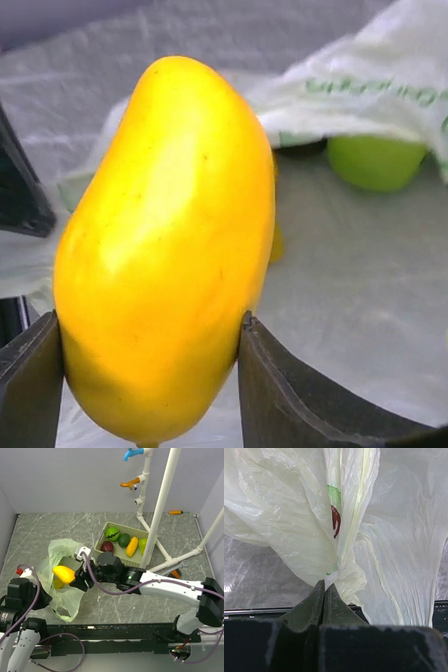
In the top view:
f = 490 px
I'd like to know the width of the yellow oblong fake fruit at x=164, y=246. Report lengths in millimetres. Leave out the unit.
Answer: 60
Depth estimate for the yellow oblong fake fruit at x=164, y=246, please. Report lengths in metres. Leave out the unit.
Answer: 0.125
